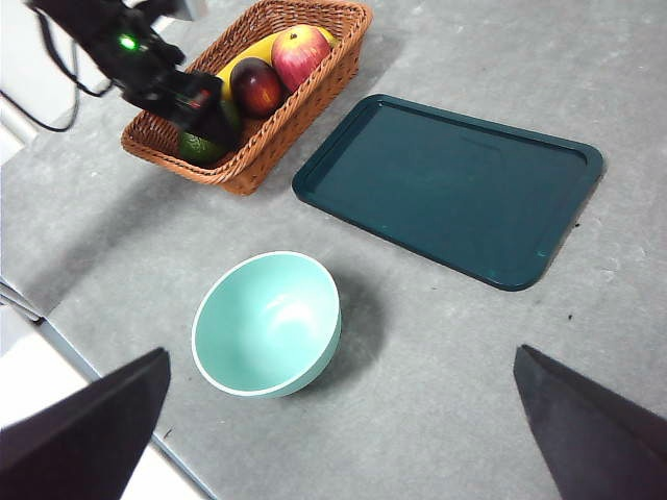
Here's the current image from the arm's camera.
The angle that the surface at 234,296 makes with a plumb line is 17 degrees.
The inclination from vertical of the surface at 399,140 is 90 degrees.
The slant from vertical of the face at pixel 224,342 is 26 degrees.
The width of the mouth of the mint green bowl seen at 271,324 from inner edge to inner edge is 11.0cm.
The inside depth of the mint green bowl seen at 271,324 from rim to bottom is 5.4cm.
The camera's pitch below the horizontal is 52 degrees.
